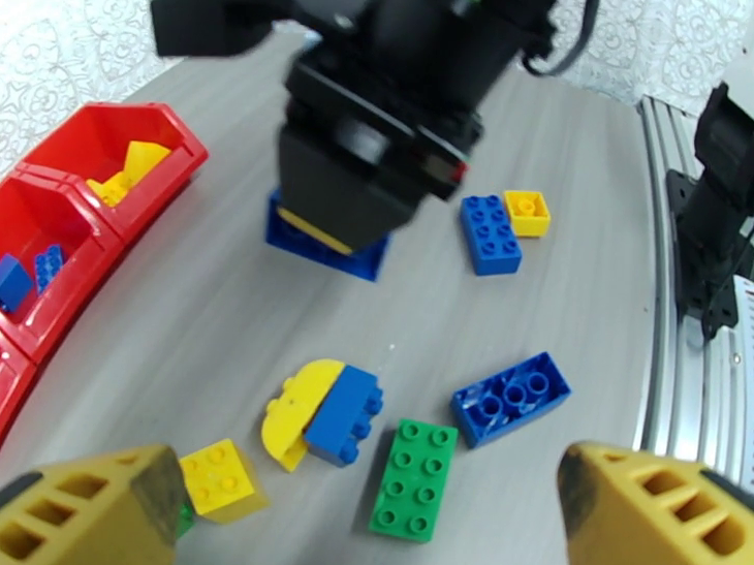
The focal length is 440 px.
**Question:** If this photo were printed on thin paper and viewed through the back against a light, would the flat green eight-stud brick at column 413, row 478 appear to the left or right of the small yellow square brick at column 222, row 478?
**Answer:** left

**Question:** To protect a centred gripper from the small yellow square brick at column 222, row 478, on which side should a bumper pad go, left or right?
**Answer:** left

